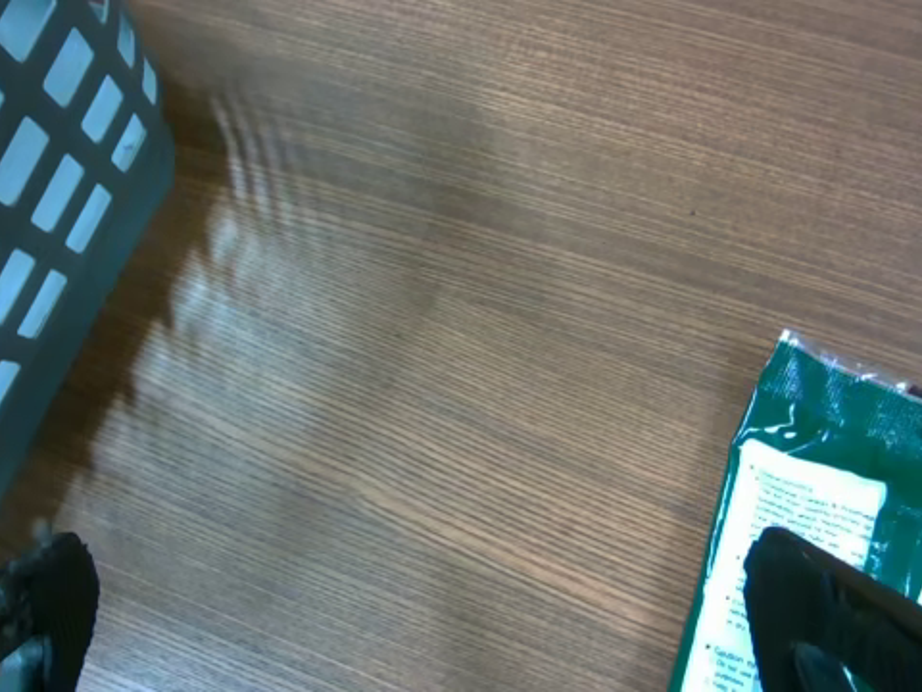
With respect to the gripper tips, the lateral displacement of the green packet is 17.2 centimetres to the right.
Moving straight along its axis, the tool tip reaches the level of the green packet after 12.1 centimetres.
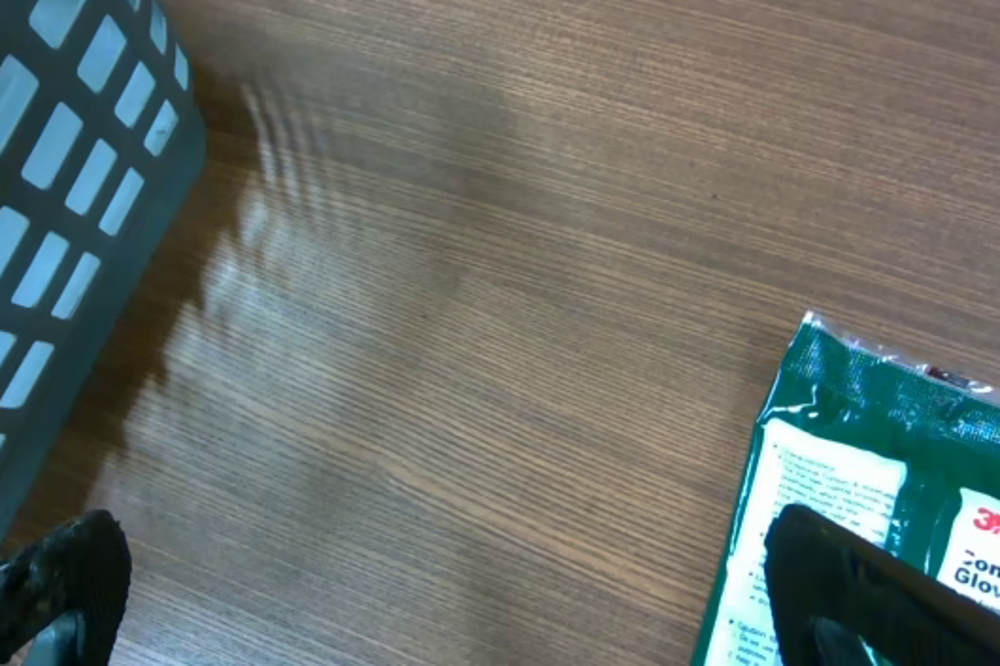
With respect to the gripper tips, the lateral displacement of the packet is 17.2 centimetres to the right.
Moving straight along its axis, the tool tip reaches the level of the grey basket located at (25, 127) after 11.8 centimetres.
